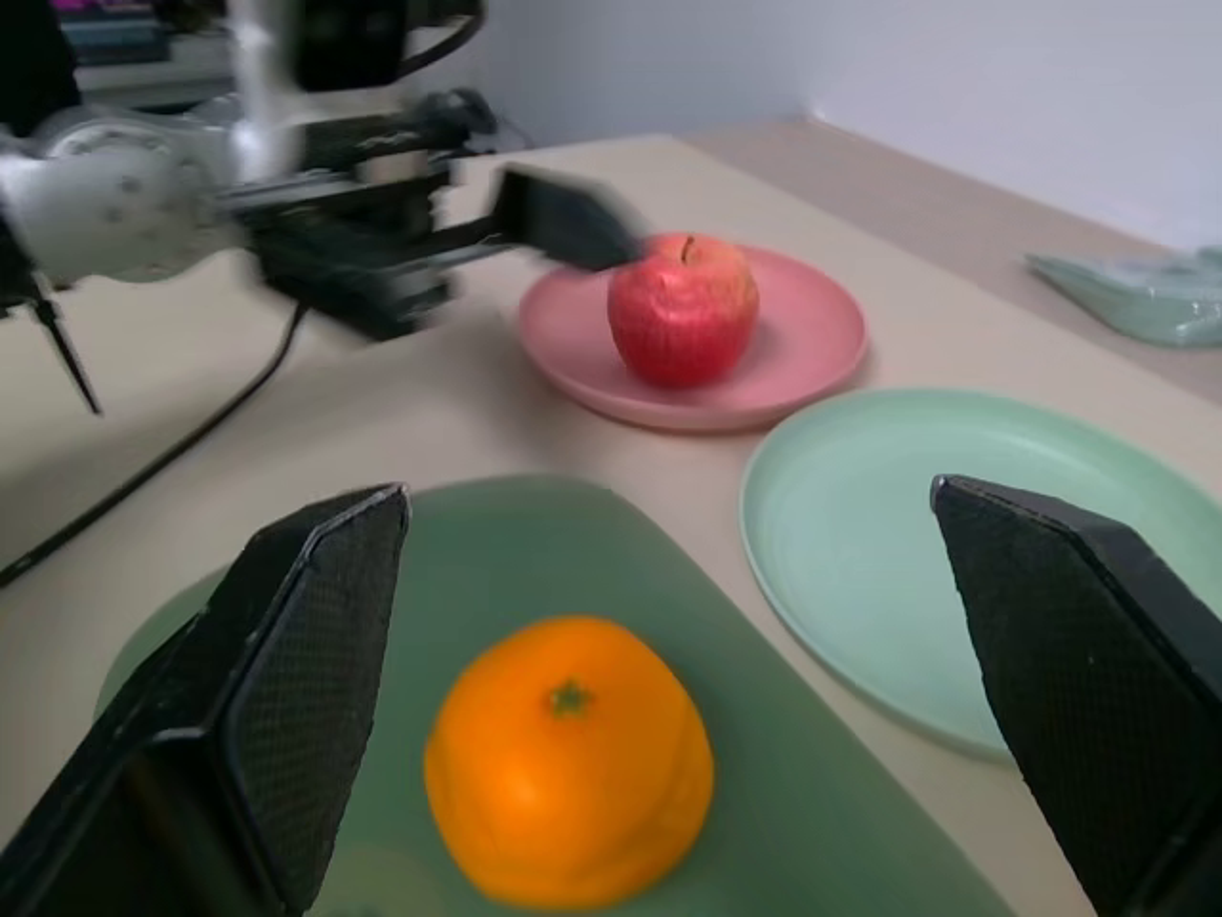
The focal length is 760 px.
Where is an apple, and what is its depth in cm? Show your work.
Pixel: (684, 304)
Edges: (683, 234), (683, 386)
Size in the image = 386 - 234 = 152 px
Real size: about 8.1 cm
Depth = focal length * real size / size in the image = 760 * 8.1 / 152 = 40.5 cm
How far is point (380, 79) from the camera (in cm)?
25.9
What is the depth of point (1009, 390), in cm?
41.1
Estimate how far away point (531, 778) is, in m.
0.18
